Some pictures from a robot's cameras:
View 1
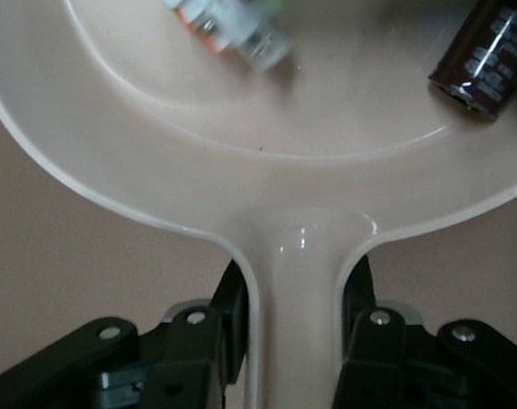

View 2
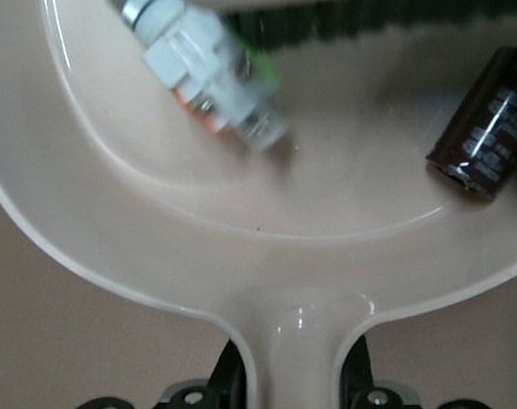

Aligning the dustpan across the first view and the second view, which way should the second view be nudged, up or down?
up
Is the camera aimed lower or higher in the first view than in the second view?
lower
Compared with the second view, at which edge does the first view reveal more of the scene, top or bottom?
bottom
